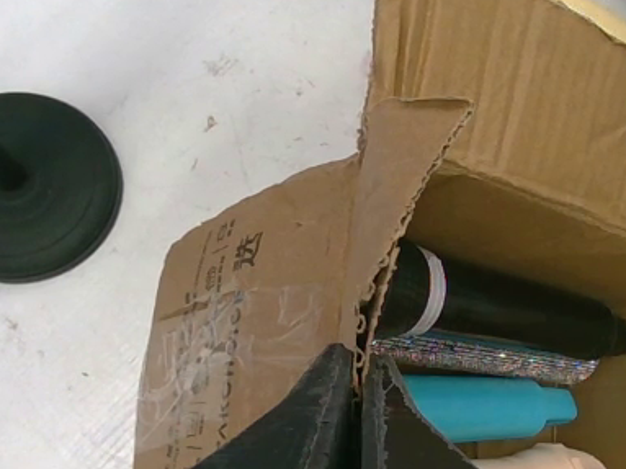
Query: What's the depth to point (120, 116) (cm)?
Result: Approximately 44.2 centimetres
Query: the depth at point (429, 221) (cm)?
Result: Approximately 25.9 centimetres
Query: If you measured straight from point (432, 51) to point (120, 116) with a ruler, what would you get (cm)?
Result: Approximately 27.4 centimetres
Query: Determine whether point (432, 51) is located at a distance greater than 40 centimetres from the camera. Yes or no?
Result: No
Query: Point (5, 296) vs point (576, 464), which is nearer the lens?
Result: Point (576, 464)
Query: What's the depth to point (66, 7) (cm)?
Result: Approximately 45.8 centimetres
